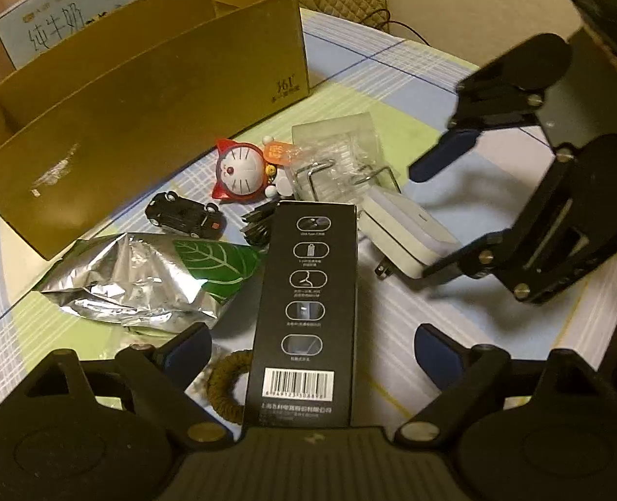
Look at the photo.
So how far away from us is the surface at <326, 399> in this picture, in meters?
0.135
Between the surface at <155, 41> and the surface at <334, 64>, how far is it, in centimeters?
24.4
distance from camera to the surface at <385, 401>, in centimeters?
20.4
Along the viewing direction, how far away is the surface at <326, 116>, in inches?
14.2
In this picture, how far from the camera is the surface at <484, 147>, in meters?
0.312
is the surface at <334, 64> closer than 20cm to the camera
No.
